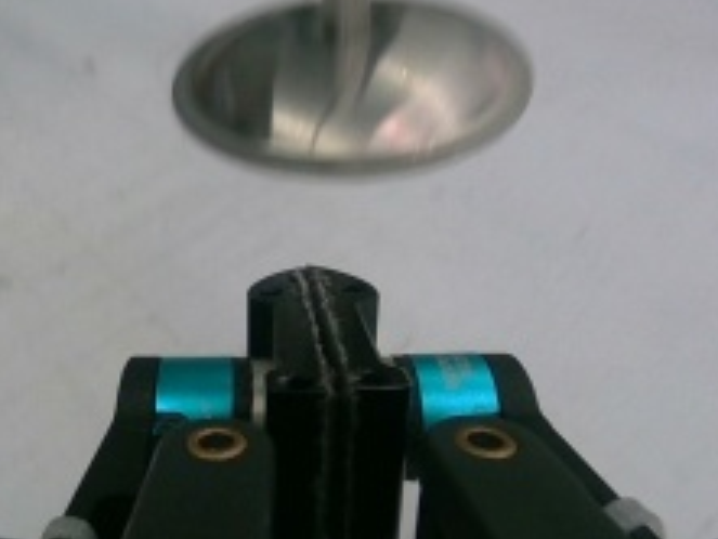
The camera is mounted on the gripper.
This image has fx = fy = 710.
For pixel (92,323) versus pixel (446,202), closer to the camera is pixel (92,323).
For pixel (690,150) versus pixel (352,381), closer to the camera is pixel (352,381).
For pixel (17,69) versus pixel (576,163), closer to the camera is pixel (576,163).
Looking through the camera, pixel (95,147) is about 27.0 centimeters away.
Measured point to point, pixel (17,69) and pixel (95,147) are 8.9 centimeters apart.
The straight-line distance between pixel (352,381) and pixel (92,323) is 14.9 centimeters.
